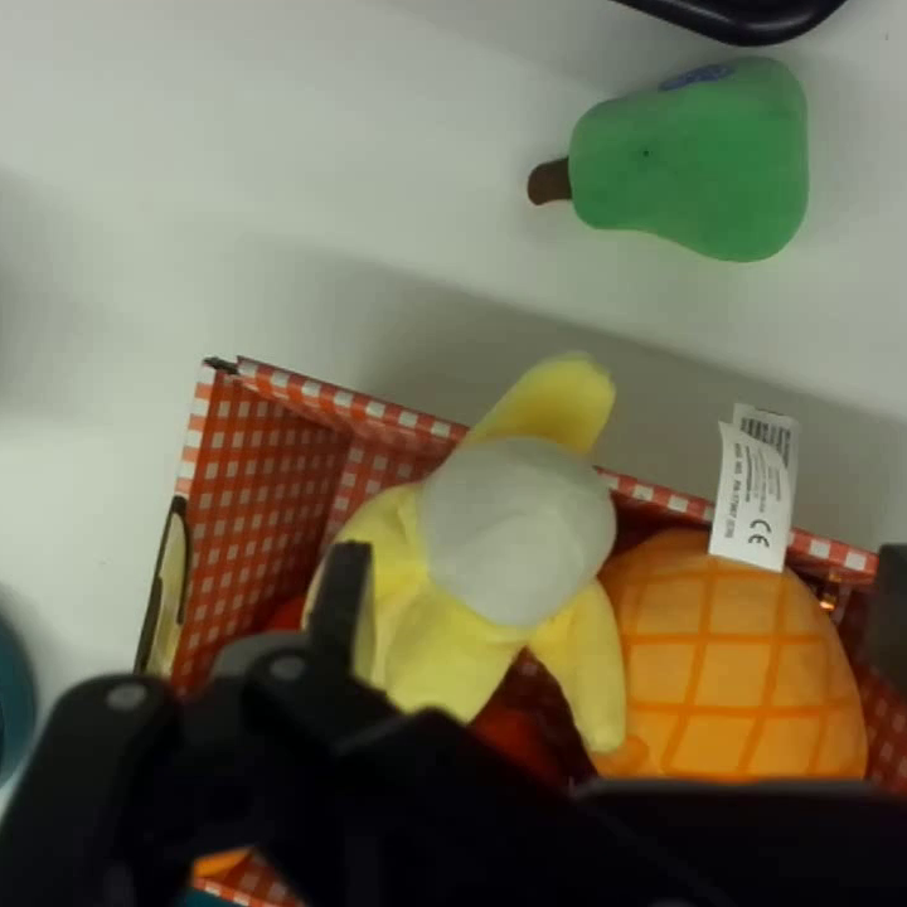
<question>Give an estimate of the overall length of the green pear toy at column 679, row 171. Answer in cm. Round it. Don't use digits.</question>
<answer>Eight centimetres</answer>
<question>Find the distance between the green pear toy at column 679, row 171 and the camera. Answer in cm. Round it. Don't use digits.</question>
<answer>Thirty-one centimetres</answer>
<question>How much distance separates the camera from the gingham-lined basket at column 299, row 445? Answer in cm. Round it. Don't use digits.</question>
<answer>Thirty-five centimetres</answer>
